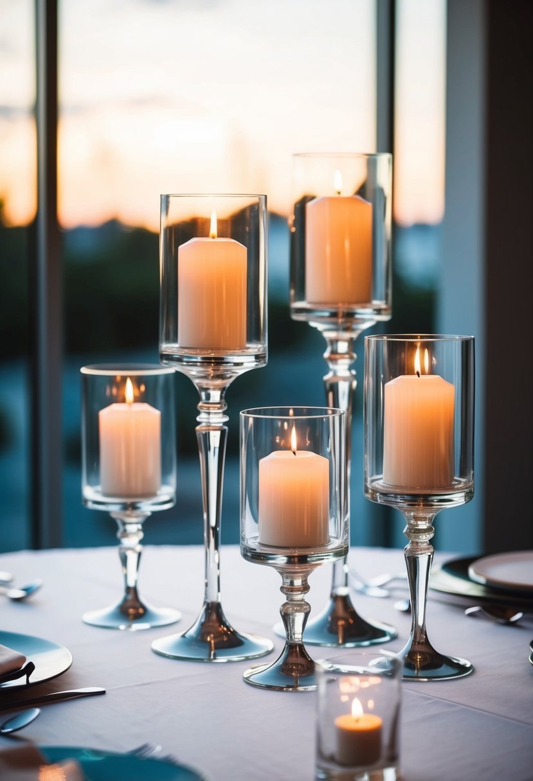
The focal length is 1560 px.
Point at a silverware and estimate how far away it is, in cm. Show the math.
Pixel: (496, 613)
Opposite edges: (466, 609), (523, 616)
Apparent size = sqrt((523 - 466)^2 + (616 - 609)^2) = 57 px
Physical size: about 6.1 cm
Depth = focal length * physical size / apparent size = 1560 * 6.1 / 57 = 166.9 cm
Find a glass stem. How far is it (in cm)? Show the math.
Pixel: (344, 401)
Opposite edges: (340, 333), (343, 593)
Apparent size = sqrt((343 - 340)^2 + (593 - 333)^2) = 260 px
Physical size: about 27.8 cm
Depth = focal length * physical size / apparent size = 1560 * 27.8 / 260 = 166.8 cm
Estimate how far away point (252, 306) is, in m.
1.568
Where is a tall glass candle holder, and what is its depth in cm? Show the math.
Pixel: (343, 313)
Opposite edges: (343, 156), (343, 644)
Apparent size = 644 - 156 = 488 px
Physical size: about 51.2 cm
Depth = focal length * physical size / apparent size = 1560 * 51.2 / 488 = 163.7 cm
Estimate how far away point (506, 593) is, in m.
1.679
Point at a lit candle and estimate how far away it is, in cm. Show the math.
Pixel: (212, 293)
Opposite edges: (212, 349), (213, 212)
Apparent size = sqrt((213 - 212)^2 + (349 - 212)^2) = 137 px
Physical size: about 13.6 cm
Depth = focal length * physical size / apparent size = 1560 * 13.6 / 137 = 154.9 cm
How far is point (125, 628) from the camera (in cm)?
162.8
